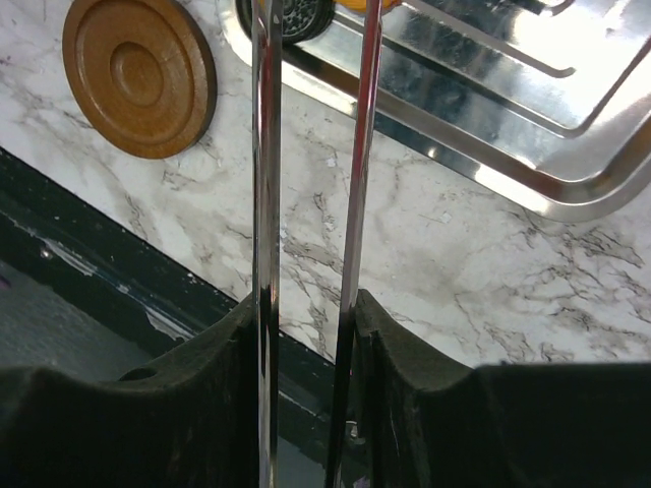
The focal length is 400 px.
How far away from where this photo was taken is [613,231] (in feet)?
0.768

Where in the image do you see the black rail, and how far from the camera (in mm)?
(122, 305), 382 mm

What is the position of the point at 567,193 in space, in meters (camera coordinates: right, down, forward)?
(0.136, -0.030, 0.226)

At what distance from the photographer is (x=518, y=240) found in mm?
252

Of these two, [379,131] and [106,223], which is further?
[106,223]

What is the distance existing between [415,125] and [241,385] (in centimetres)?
19.0

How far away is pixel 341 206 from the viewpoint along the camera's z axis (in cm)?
27.6

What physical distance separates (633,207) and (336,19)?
20.0cm

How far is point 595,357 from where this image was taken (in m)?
0.275

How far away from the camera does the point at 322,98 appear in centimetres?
24.2

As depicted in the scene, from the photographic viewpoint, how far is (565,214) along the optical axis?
0.227 m

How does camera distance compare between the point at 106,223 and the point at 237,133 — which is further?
the point at 106,223

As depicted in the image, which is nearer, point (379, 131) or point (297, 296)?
point (379, 131)

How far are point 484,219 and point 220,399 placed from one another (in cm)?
22.0

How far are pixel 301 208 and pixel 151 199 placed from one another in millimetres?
127

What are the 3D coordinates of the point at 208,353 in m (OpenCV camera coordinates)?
(-0.025, 0.023, 0.085)

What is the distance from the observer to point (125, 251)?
13.86 inches

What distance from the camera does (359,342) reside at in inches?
3.87

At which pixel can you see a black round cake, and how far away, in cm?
(295,15), 21.5 cm
